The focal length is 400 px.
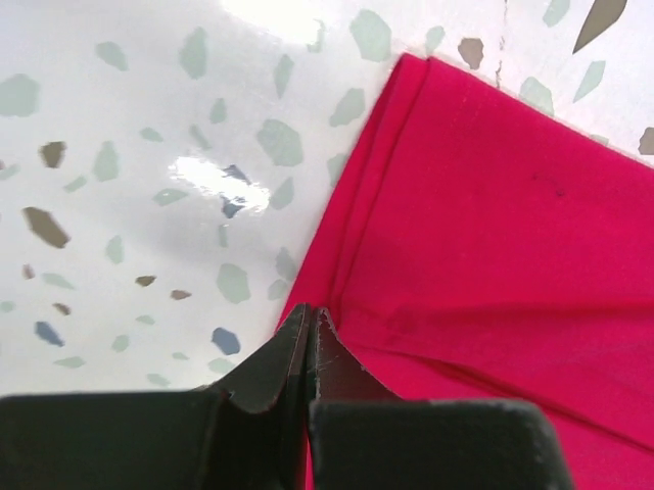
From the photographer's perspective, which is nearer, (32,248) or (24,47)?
(24,47)

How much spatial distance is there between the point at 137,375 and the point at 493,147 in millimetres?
195

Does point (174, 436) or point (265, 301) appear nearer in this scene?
point (174, 436)

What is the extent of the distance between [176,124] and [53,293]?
101 mm

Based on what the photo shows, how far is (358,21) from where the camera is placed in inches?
5.48

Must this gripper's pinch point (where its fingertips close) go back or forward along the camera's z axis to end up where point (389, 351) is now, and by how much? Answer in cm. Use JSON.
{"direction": "forward", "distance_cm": 3.3}

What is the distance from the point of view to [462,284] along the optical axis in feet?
0.557

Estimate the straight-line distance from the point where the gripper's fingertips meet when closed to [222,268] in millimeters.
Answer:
52

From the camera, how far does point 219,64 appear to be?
145mm

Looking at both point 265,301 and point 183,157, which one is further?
point 265,301

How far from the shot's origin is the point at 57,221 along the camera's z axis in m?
0.169

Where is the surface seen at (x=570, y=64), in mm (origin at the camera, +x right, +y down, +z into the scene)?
(85, -66, 142)

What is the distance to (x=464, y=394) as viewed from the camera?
0.628 ft

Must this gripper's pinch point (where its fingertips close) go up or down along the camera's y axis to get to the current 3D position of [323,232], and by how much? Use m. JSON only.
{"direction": "up", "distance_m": 0.031}

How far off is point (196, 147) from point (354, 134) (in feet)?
0.204

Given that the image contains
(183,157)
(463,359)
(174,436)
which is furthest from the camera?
(463,359)

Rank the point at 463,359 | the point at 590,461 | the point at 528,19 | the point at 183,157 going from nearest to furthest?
the point at 528,19 → the point at 183,157 → the point at 463,359 → the point at 590,461

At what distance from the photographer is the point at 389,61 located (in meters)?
0.144

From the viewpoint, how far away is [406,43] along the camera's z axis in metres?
0.141

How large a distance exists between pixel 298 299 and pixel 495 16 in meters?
0.131

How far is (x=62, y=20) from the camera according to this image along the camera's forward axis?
0.141 metres

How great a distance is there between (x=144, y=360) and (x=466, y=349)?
0.154 m

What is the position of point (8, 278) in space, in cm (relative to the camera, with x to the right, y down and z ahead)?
(-14.8, 1.4, 18.0)

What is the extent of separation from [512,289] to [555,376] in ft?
0.174

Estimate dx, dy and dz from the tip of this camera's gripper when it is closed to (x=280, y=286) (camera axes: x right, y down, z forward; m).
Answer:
(-0.015, -0.007, 0.030)

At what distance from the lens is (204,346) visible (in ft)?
0.625

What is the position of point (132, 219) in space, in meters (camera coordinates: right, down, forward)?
(-0.086, -0.012, 0.168)
